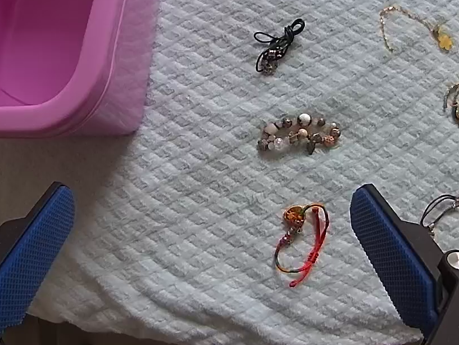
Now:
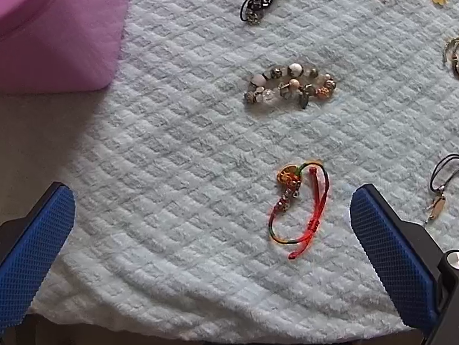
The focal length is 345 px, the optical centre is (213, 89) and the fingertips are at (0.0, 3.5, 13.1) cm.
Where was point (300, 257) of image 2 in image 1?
[300, 284]
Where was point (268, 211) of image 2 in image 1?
[275, 244]
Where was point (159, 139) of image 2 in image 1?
[182, 181]
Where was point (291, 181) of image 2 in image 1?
[295, 220]
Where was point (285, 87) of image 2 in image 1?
[294, 136]
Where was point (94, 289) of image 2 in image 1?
[123, 306]
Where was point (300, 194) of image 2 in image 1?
[303, 230]
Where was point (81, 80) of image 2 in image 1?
[112, 130]
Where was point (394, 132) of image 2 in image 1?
[391, 176]
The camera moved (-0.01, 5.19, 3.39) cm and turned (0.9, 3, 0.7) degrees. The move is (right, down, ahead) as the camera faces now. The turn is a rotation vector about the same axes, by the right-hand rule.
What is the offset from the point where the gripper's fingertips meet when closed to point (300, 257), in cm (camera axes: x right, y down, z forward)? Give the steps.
Match in image 1: (300, 284)
Lens distortion: too large to triangulate
Depth by eye ≈ 25.9 cm
Right of the camera ≈ 7.3 cm
Down from the camera ≈ 14.1 cm
Offset = (right, down, depth) − fingertips = (7.3, 14.1, 25.9) − (0.0, 3.5, 13.1) = (7.3, 10.6, 12.8) cm
Would closing now pinch that exact spot? no
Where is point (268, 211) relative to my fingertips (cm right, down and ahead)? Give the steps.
Match in image 1: (275, 244)
Lens distortion: too large to triangulate
Depth by eye ≈ 27.3 cm
Right of the camera ≈ 4.6 cm
Down from the camera ≈ 10.2 cm
Offset = (right, down, depth) − fingertips = (4.6, 10.2, 27.3) − (0.0, 3.5, 13.1) = (4.6, 6.7, 14.2) cm
Would closing now pinch that exact spot? no
